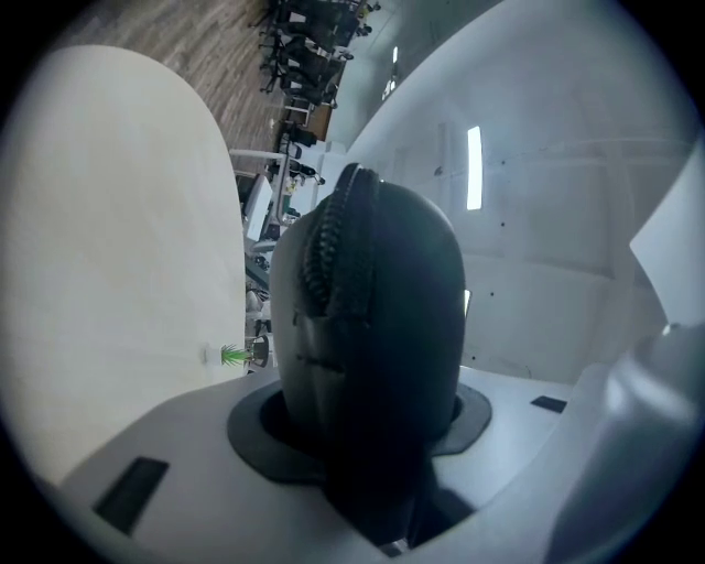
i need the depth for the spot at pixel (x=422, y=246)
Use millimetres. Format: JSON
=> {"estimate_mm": 63}
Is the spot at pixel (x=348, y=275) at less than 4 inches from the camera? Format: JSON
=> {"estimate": true}
